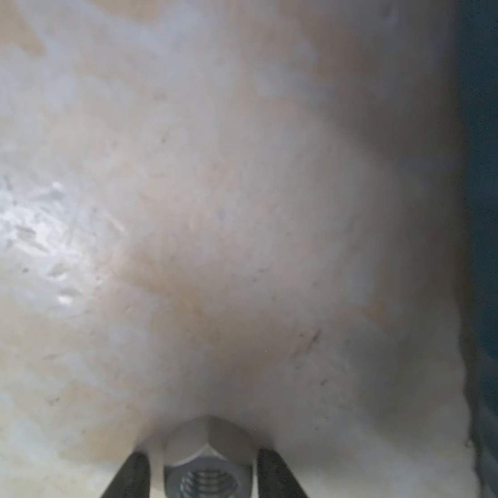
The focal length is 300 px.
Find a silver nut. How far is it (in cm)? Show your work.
Pixel: (203, 484)
Edges: (163, 465), (252, 468)
Size in the image = √((252 − 163)² + (468 − 465)²) = 89 px
True size ≈ 2.5 cm
Depth = focal length × true size / size in the image = 300 × 2.5 / 89 = 8.4 cm
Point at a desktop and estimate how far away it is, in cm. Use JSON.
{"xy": [83, 256], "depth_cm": 6.8}
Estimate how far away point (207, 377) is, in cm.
8.2
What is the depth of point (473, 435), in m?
0.092
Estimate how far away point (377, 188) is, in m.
0.062
